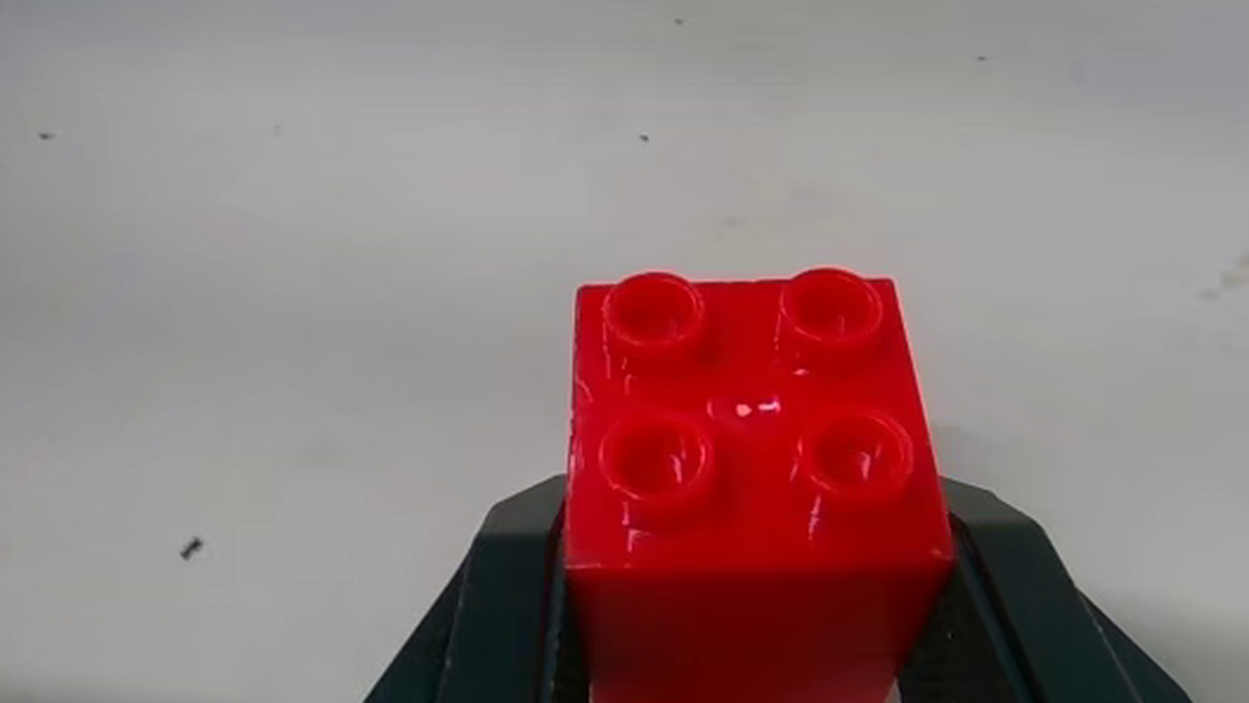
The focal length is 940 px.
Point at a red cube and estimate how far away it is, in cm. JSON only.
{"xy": [760, 538], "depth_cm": 7.3}
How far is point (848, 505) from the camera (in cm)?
7.2
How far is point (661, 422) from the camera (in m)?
0.075
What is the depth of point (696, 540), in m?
0.073
